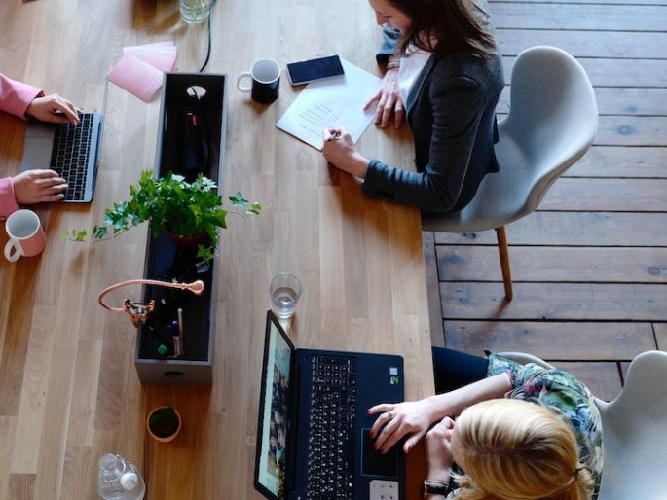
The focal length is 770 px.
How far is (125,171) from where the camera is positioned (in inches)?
78.9

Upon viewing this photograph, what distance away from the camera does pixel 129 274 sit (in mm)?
1859

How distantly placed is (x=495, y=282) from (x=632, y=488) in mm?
1167

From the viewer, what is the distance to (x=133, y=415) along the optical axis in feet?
5.55

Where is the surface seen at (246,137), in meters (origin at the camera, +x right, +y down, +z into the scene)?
(-0.24, -0.31, 2.10)

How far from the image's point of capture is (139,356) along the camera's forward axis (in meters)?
1.64

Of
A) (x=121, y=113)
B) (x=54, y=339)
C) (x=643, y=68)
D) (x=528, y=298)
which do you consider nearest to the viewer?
(x=54, y=339)

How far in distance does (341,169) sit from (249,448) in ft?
2.59

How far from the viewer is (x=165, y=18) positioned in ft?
7.51

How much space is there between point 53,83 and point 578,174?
2088 mm

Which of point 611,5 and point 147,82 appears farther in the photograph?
point 611,5

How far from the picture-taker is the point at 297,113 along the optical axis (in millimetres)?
2159

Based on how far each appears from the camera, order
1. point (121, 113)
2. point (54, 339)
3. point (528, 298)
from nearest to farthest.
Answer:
point (54, 339), point (121, 113), point (528, 298)

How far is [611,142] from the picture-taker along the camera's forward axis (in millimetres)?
3299

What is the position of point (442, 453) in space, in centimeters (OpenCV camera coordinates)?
(23, 44, 172)

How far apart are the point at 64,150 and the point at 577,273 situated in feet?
6.37

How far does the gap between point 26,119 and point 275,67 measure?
71 cm

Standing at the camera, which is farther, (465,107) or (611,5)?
(611,5)

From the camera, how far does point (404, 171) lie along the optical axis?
2035mm

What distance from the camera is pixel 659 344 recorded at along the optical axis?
9.50 ft

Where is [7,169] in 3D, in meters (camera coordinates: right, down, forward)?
(-0.88, -0.22, 1.99)

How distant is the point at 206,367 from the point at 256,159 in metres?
0.66

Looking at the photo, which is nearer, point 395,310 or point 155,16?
point 395,310
